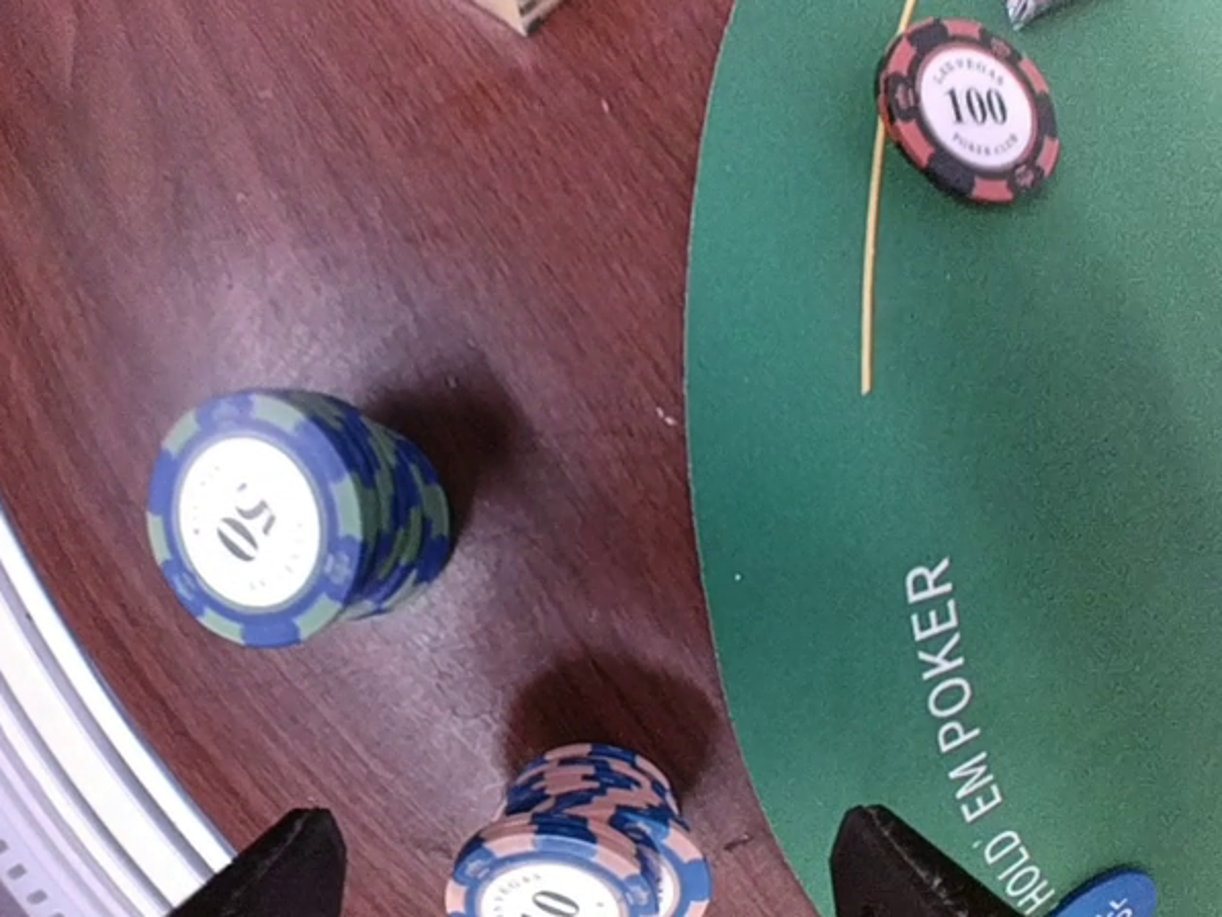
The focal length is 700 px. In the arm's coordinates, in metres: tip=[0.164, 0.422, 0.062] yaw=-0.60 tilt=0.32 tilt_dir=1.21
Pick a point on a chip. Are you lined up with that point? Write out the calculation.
Chip: at (965, 107)
Spot straight below the gripper: (606, 716)
Offset right in the picture: about 0.075 m
Offset up in the picture: about 0.125 m
Picture right, in the arm's axes = (cos(yaw), sin(yaw)) = (cos(-0.60), sin(-0.60)) = (0.825, -0.565)
Picture up, in the arm's axes = (-sin(yaw), cos(yaw)) = (0.565, 0.825)
Move = offset right * picture right + offset up * picture up = 0.075 * (0.825, -0.565) + 0.125 * (0.565, 0.825) = (0.132, 0.061) m
New position = tip + move = (0.164, 0.422) + (0.132, 0.061) = (0.296, 0.483) m
Distance to move = sqrt(0.132^2 + 0.061^2) = 0.145 m
Lined up (within 0.02 m)? 0.145 >= 0.02, so no
